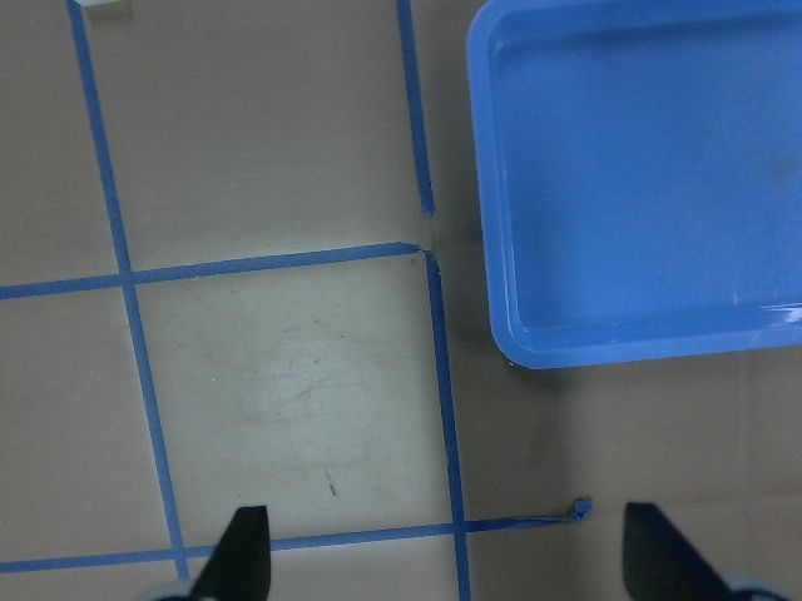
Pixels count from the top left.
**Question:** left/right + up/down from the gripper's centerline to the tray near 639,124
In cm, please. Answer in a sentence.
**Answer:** Lining the jaws up with the tray near 639,124 requires a translation of 16.2 cm right and 15.9 cm up.

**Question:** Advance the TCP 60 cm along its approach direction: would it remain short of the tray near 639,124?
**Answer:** No.

